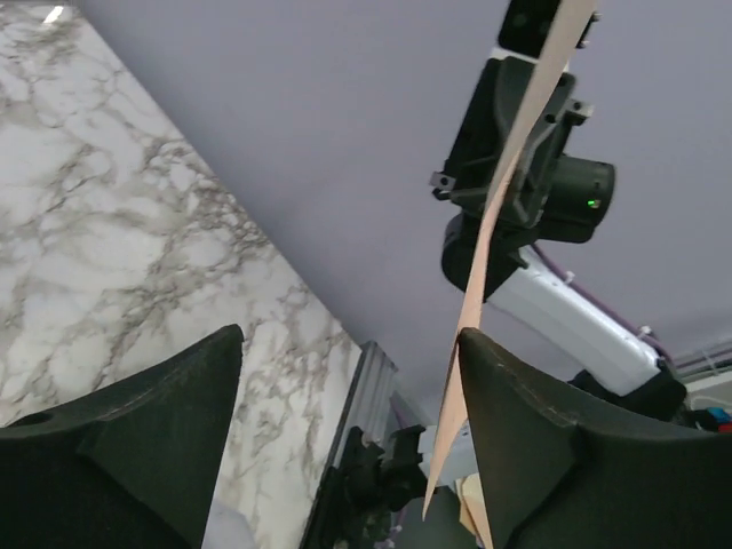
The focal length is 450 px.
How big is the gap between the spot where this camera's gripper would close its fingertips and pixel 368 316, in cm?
72.8

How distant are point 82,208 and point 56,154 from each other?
0.071 metres

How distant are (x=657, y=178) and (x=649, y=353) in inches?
12.16

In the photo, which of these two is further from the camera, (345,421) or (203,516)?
(345,421)

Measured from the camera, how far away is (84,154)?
54.1 centimetres

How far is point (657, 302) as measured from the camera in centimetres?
73.2

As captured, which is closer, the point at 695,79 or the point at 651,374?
the point at 651,374

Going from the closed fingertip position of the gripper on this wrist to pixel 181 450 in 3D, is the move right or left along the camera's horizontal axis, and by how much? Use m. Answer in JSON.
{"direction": "left", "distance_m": 0.036}

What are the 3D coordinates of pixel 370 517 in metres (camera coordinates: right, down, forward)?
(0.000, 0.332, 0.623)

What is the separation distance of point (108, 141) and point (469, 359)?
0.617 metres

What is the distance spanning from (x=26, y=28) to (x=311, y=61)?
35.7cm

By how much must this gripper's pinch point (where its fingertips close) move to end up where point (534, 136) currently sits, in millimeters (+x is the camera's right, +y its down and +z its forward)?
(103, -102, 111)

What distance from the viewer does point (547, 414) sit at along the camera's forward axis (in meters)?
0.077

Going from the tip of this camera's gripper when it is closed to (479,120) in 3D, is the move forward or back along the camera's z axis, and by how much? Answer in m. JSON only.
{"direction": "forward", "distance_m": 0.152}

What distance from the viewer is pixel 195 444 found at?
109mm

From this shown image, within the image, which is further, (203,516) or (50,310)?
(50,310)

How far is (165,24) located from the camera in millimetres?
669

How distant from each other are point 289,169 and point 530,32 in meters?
0.505

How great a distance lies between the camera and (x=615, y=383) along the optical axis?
18.26 inches

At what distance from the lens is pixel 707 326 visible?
0.737m

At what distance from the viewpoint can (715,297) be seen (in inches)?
27.90

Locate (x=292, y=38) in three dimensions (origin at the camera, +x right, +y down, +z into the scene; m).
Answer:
(-0.112, -0.349, 0.643)

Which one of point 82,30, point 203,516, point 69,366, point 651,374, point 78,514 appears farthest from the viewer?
point 82,30

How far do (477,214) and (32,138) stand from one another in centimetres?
50.0

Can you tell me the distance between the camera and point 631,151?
0.619 m

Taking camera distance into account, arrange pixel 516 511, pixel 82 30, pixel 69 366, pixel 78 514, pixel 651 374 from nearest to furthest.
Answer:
pixel 78 514 → pixel 516 511 → pixel 69 366 → pixel 651 374 → pixel 82 30

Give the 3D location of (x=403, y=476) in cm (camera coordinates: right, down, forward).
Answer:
(4.3, 25.3, 57.5)
